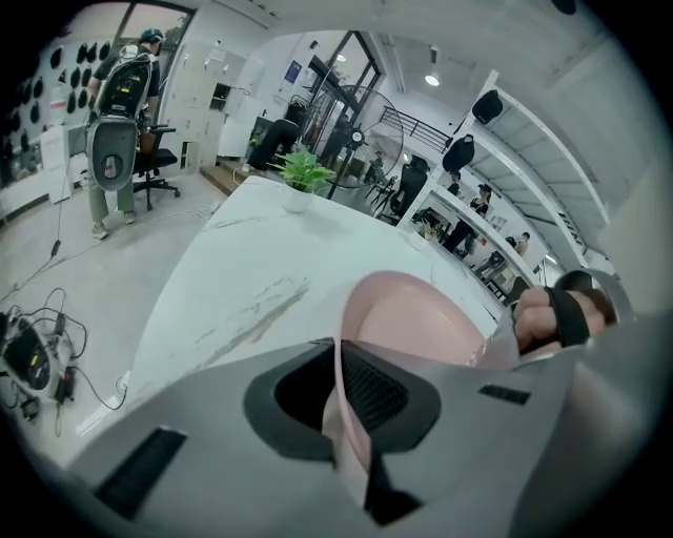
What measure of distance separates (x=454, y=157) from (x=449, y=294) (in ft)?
2.90

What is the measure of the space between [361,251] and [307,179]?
0.15m

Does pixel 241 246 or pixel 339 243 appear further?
pixel 339 243

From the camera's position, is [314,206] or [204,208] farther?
[204,208]

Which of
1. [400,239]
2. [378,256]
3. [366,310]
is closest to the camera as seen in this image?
[366,310]

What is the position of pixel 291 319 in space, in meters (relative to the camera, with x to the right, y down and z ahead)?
(-0.036, 0.045, 0.123)

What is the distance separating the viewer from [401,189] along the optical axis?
6.745 ft

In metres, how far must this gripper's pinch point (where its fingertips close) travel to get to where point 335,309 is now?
0.04

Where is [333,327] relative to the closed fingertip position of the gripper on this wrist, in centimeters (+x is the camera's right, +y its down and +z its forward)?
(-1.0, 0.2, 2.5)

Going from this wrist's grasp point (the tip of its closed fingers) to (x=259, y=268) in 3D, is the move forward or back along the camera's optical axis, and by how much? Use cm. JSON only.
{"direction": "forward", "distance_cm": 3.8}

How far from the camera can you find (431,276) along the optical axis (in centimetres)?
34.2

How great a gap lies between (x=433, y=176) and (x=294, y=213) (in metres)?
0.97

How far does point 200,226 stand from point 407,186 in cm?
246.2

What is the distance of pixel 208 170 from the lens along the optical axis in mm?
1695

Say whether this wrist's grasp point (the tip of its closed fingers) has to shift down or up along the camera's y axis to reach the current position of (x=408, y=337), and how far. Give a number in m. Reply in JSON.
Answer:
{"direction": "down", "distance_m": 0.028}

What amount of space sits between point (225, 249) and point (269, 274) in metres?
0.06

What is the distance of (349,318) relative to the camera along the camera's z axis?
0.457 ft

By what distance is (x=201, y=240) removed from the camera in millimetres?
137

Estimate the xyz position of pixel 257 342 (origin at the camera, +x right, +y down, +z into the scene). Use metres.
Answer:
(-0.055, 0.054, 0.097)

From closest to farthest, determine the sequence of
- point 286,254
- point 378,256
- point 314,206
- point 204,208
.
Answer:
point 286,254
point 378,256
point 314,206
point 204,208

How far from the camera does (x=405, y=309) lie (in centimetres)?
18.3

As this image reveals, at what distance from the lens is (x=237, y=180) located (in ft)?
5.85

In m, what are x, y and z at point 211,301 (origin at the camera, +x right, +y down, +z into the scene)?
(-0.095, 0.028, 0.102)

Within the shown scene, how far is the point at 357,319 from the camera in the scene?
5.80 inches

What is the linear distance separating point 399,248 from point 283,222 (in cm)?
28.4

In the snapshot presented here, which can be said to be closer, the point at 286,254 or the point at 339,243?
the point at 286,254

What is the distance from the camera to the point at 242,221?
19.1 cm
